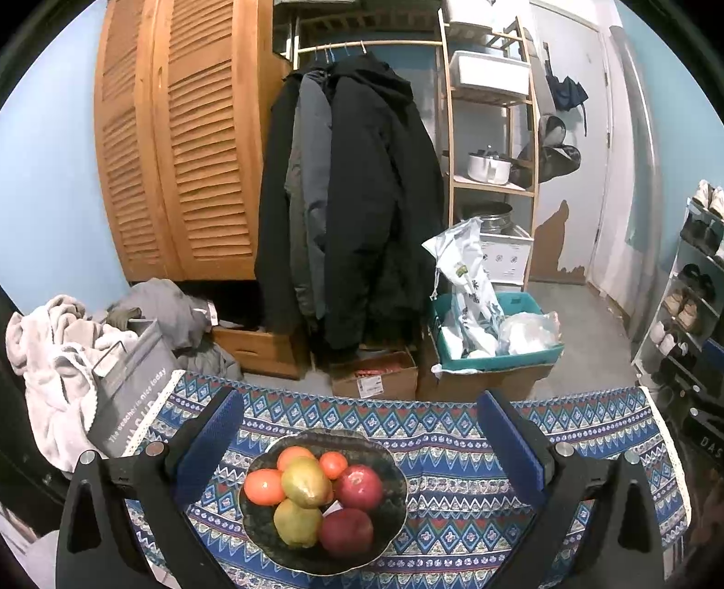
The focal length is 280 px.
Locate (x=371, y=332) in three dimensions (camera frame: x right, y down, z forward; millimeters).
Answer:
(29, 115, 853)

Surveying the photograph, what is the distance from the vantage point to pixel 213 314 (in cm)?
95.9

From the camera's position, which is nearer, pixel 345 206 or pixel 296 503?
pixel 296 503

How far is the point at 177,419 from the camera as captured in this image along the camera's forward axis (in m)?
0.445

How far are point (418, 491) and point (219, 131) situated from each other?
89.9cm

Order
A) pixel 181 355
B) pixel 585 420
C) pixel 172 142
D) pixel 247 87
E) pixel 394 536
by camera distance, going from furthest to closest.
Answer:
pixel 181 355
pixel 172 142
pixel 247 87
pixel 585 420
pixel 394 536

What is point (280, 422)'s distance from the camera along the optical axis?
1.531 ft

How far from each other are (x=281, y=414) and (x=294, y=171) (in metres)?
0.522

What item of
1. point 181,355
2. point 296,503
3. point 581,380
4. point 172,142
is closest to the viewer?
point 296,503

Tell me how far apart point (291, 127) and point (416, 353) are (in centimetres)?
77.5

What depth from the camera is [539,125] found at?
0.664 metres

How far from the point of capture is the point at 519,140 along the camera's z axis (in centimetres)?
87.3

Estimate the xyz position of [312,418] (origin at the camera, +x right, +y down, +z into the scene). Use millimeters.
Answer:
(-90, 223, 468)

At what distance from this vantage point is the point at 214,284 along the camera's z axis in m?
1.015

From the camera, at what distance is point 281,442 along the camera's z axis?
1.274ft

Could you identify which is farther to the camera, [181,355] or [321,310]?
[181,355]

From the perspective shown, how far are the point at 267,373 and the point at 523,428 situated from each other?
3.497ft

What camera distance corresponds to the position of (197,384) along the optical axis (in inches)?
20.39

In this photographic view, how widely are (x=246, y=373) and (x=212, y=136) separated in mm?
870

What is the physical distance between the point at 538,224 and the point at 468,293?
1292 millimetres

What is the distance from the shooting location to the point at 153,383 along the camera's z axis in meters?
0.484

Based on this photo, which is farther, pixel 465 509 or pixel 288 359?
pixel 288 359

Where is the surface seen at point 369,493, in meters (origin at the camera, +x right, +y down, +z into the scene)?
(0.010, 0.266, 0.310)
